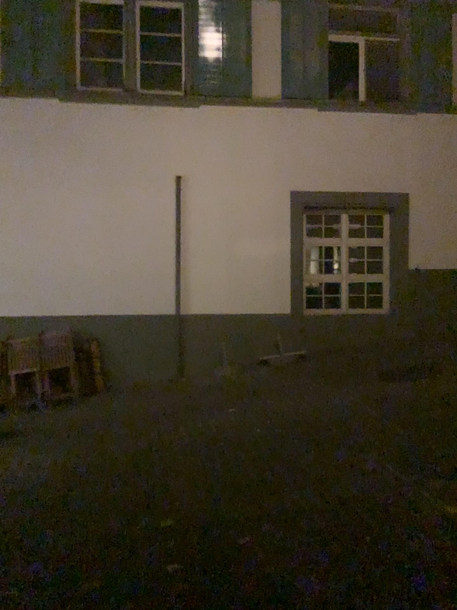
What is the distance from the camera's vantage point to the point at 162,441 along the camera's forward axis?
15.6ft

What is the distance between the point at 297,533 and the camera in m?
2.94

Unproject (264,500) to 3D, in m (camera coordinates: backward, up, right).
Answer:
(-3.41, -1.35, 0.25)

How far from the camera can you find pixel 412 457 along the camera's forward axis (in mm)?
3801

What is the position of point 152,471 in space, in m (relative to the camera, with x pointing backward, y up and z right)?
(-4.10, -1.39, -0.60)

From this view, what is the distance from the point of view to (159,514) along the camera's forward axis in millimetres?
3367

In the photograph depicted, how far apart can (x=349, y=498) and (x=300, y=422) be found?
4.82 feet

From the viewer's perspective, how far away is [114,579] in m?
2.70

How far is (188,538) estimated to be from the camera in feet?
9.92

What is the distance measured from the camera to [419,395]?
16.4 feet

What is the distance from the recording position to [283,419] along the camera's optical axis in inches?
192

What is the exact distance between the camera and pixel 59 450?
4781 mm

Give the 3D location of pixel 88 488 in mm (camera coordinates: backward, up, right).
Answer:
(-3922, -1461, -1072)

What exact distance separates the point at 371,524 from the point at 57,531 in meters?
1.96
